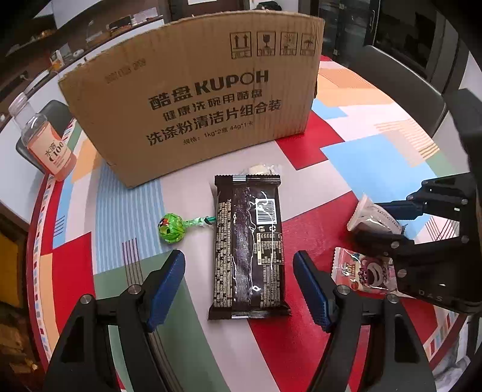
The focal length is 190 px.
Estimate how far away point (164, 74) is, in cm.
10.4
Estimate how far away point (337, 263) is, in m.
0.137
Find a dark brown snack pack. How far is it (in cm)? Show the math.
Position in the image: (248, 251)
Edge pixels: (215, 247), (282, 245)
Span in pixels = sqrt((282 - 215)^2 + (247 - 245)^2) = 67 px
Actual span: about 5.2 cm
Depth = focal length * actual span / span in pixels = 190 * 5.2 / 67 = 14.7 cm
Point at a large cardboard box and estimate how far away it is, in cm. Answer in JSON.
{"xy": [188, 91], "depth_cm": 12.4}
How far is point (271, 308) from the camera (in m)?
0.120
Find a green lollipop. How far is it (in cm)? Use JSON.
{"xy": [171, 228], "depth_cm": 14.5}
